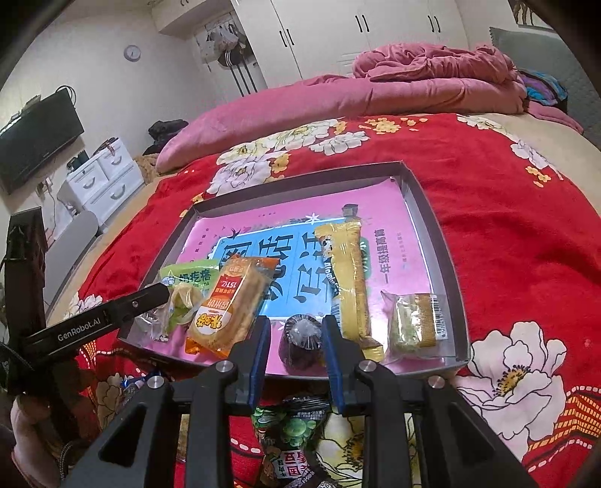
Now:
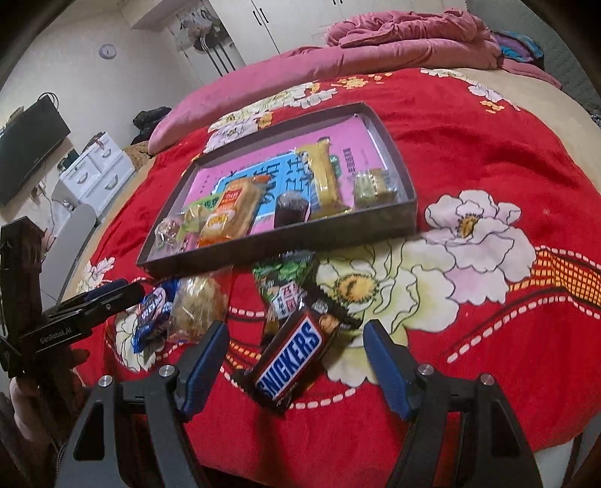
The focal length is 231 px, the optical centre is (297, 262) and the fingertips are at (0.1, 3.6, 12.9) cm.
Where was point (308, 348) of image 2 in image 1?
out of view
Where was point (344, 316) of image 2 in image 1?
out of view
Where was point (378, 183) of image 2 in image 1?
[424, 324]
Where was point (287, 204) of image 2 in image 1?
[298, 342]
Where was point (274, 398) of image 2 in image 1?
out of view
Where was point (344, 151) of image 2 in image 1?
[376, 233]
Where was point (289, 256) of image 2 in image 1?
[296, 404]
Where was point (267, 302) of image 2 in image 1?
[265, 455]
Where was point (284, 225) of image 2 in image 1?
[294, 367]
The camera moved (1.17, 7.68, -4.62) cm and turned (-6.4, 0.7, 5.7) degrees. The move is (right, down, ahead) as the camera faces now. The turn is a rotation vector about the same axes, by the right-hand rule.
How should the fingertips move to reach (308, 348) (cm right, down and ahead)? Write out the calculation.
In image 1: out of view, so can't triangulate
Estimated depth ~ 12.3 cm
Right of the camera ~ 0.6 cm
Down from the camera ~ 4.8 cm
From the fingertips = (right, down, depth) - fingertips = (0.6, 4.8, 12.3) - (0.1, 3.6, 12.9) = (0.5, 1.2, -0.6) cm
Would closing now pinch that exact spot? yes
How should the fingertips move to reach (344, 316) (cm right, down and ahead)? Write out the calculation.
In image 1: out of view, so can't triangulate
Estimated depth ~ 12.6 cm
Right of the camera = (x - centre x) * depth / focal length = (344 - 297) * 12.6 / 231 = 2.6 cm
Down from the camera = (y - centre y) * depth / focal length = (316 - 262) * 12.6 / 231 = 2.9 cm
From the fingertips = (right, down, depth) - fingertips = (2.6, 2.9, 12.6) - (0.1, 3.6, 12.9) = (2.5, -0.7, -0.3) cm
Would closing now pinch that exact spot? maybe
